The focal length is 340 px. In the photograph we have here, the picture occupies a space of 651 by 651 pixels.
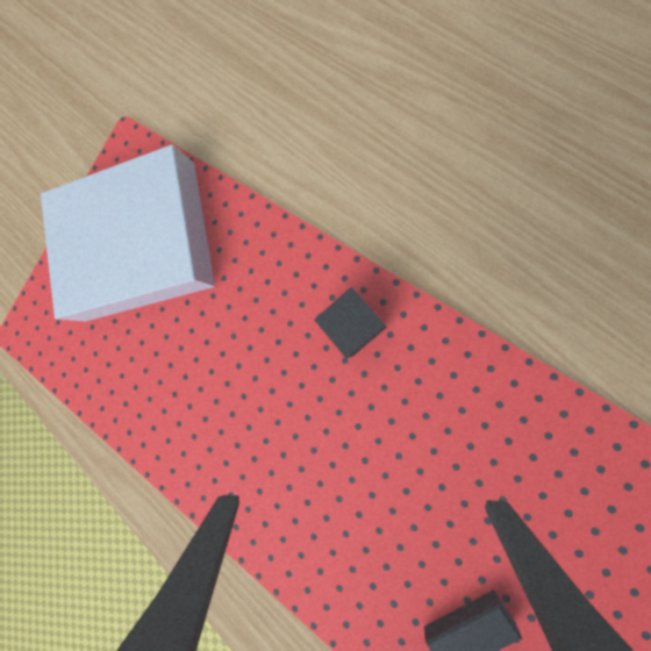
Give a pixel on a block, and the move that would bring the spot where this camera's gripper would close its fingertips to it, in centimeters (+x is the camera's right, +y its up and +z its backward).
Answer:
(473, 627), offset (7.7, -12.5, -10.0)

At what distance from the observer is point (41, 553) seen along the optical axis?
1.40 meters

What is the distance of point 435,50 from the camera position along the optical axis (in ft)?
0.82

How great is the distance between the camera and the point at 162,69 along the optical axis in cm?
30.1

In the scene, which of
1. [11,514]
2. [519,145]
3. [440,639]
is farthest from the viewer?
[11,514]

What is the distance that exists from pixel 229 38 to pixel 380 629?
1.511 feet

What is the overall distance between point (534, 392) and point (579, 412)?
2.7cm

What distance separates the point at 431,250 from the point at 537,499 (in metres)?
0.17

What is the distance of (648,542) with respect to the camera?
200mm

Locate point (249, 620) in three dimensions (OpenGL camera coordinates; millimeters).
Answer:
(-56, -215, -252)

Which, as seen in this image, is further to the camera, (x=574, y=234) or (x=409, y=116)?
(x=409, y=116)

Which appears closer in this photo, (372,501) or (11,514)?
(372,501)

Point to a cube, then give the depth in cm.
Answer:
(350, 323), 21.5 cm

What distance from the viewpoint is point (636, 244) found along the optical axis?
8.41 inches

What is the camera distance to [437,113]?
9.68 inches

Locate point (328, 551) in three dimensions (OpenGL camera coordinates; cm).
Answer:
(0.2, -15.8, -24.0)

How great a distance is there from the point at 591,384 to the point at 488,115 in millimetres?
190

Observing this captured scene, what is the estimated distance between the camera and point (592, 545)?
206 millimetres

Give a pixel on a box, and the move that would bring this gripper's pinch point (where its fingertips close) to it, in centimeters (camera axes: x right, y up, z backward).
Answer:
(126, 237), offset (-16.2, 12.0, -15.7)

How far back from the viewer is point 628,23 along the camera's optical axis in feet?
0.73
